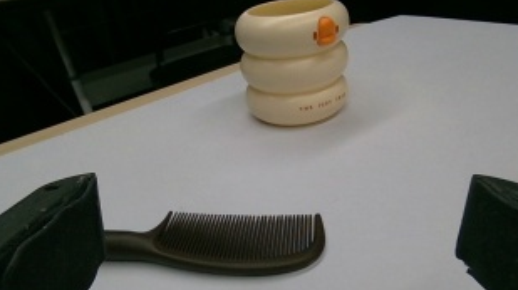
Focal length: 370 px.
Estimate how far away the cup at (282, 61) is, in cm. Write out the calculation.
True size ~ 9.6 cm
Edge pixels: (240, 61), (346, 61)
Apparent size = 346 - 240 = 106 px
Depth = focal length * true size / apparent size = 370 * 9.6 / 106 = 33.5 cm
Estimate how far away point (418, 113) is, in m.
0.34
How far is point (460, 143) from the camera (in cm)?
29.0
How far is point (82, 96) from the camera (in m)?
1.58
